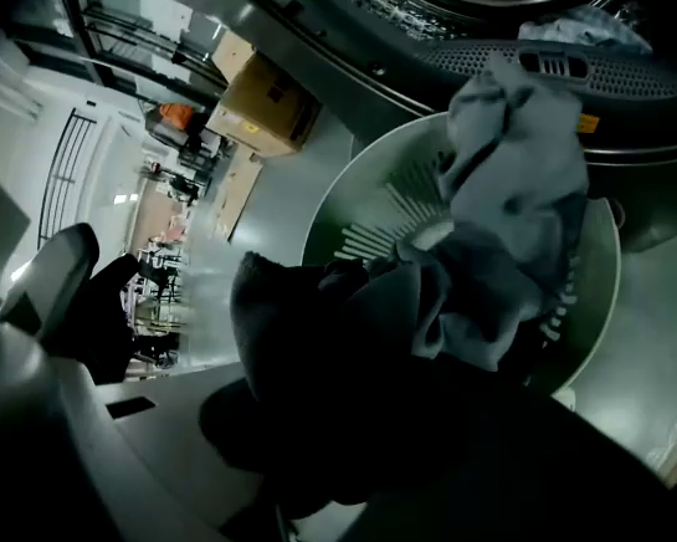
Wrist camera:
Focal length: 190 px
**Is the surface at 206,300 nearer than 3 m to the camera or not? Format: JSON**
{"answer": true}

**What's the z-distance of the surface at 205,298 from the camera? In m, please. No need to be exact. Format: JSON**
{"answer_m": 1.6}

**Is the surface at 385,249 in front of the surface at 363,88, as seen from the camera? Format: JSON**
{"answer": false}

**Give an estimate of the distance between the surface at 206,300 and the surface at 363,88. In m, please. No need to be exact. Format: JSON**
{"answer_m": 1.9}

**How much is the distance from the surface at 385,249 to the surface at 425,158? In m, please. No need to be exact. Format: JSON**
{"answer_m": 0.2}

**What distance separates the surface at 425,158 from the camera? In m, please. No need to be exact. Format: JSON**
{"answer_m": 0.2}

**Not the pixel distance, the real one: how far is the surface at 209,236 from the surface at 205,298? In m, please. No need to be exact. Format: JSON**
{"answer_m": 0.7}

